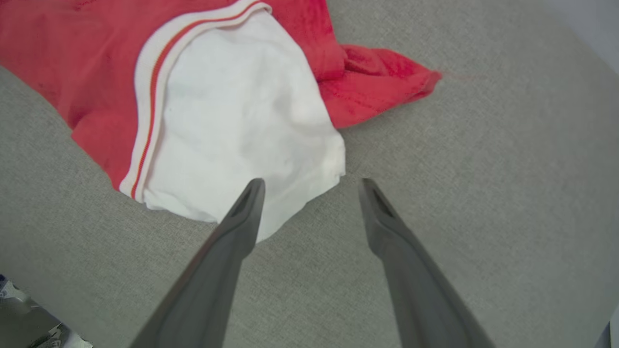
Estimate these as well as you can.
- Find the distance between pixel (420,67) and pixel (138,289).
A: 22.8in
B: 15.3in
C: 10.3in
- C
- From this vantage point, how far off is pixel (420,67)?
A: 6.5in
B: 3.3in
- A
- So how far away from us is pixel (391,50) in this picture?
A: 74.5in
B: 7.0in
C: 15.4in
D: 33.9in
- B
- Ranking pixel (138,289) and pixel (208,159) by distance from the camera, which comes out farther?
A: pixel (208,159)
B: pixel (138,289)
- B
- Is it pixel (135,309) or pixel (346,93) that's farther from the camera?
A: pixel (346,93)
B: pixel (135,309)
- B
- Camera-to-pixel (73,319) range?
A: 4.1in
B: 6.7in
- B
